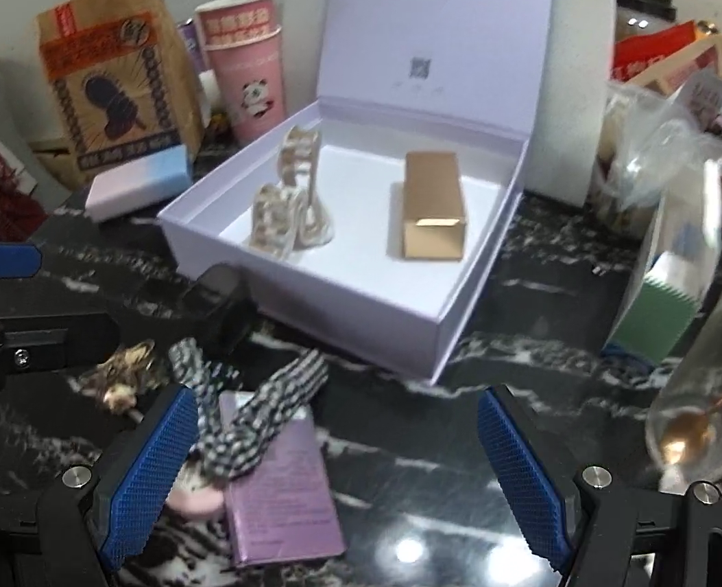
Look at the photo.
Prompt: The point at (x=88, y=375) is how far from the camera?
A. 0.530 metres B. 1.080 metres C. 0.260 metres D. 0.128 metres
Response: C

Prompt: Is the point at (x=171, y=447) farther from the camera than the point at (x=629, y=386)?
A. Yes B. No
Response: B

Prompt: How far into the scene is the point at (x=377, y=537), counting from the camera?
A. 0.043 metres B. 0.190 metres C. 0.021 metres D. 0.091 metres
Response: B

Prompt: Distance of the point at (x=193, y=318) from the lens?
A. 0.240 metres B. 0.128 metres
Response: A

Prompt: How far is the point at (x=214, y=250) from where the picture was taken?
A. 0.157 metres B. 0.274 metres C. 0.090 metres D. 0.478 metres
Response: B

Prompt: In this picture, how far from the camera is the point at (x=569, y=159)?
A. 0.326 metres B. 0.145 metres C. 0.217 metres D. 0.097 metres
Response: A

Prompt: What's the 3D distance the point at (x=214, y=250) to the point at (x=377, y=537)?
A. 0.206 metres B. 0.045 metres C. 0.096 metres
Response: A

